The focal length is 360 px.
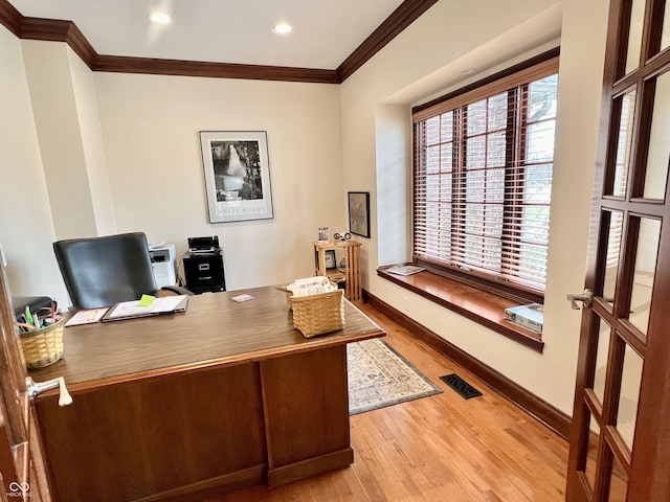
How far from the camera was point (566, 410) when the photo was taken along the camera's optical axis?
6.14 ft

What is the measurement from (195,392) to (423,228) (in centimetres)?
277

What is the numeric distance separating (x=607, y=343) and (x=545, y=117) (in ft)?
5.35

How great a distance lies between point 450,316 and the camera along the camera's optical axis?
8.99ft

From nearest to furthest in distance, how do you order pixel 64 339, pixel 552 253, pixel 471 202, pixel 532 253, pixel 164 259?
pixel 64 339 → pixel 552 253 → pixel 532 253 → pixel 471 202 → pixel 164 259

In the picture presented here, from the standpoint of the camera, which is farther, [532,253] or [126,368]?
[532,253]

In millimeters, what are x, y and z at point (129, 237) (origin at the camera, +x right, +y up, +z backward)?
(-1375, 87, -2381)

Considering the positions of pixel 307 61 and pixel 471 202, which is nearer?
pixel 471 202

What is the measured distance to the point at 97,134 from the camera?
3521 millimetres

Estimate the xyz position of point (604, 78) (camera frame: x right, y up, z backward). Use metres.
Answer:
(0.90, 0.58, -1.19)

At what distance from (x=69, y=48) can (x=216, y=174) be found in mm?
1607

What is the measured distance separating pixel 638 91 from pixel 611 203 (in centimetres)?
32

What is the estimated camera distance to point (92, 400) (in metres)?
1.39

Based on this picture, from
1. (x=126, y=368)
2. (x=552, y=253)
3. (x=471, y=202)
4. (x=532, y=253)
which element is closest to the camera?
(x=126, y=368)

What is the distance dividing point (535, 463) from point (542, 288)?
3.61 ft

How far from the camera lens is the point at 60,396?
3.43 feet

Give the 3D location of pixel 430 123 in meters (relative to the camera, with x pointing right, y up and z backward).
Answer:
(0.92, 1.22, -3.40)

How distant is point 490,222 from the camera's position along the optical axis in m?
2.76

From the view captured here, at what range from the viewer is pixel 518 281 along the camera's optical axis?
8.41ft

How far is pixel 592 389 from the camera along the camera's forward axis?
126 centimetres

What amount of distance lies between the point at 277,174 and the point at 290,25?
1636 millimetres

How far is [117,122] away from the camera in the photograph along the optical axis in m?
3.68

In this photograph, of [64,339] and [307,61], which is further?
[307,61]
